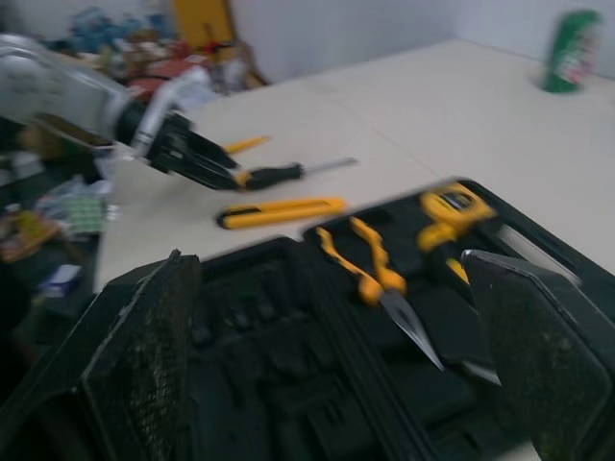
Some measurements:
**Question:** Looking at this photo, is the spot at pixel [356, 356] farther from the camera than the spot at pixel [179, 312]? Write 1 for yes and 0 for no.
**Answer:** 1

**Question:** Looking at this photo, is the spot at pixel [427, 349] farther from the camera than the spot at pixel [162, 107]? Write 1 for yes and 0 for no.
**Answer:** 0

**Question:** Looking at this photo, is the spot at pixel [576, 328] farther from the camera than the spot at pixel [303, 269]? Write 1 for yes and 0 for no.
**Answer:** 0

